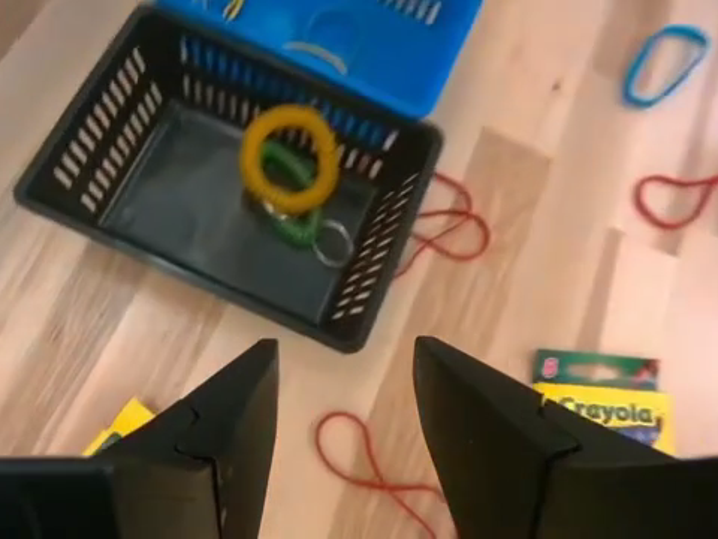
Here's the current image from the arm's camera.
- Estimate how much forward motion is left before the fingertips draw even with the black basket at x=130, y=178. (Unit: inches) Just the number.
= 6
- How far left or right, up or down, and forward or back must the fingertips move to reach the blue basket at x=380, y=45 in inches? Just the number. Use signs: + is left and up and forward.
= [-1, 3, 9]
- Up or down, going by the wrist camera, to point the end effector at the black basket at x=130, y=178?
= up
- Which way to the black basket at x=130, y=178 from the tool tip, left or right?
= left
